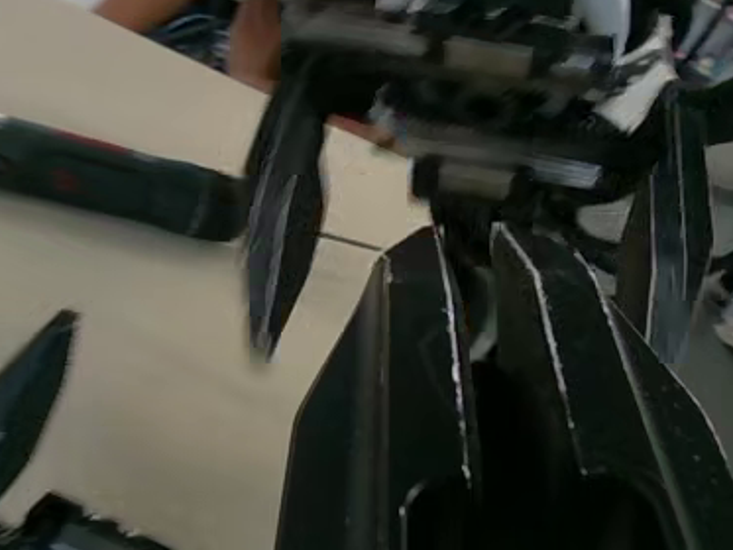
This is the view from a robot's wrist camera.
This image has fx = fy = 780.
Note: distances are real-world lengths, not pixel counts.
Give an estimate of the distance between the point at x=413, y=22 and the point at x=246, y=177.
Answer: 4.6 centimetres
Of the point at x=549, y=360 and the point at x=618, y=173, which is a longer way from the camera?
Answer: The point at x=618, y=173
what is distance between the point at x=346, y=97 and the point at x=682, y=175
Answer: 7.4 centimetres
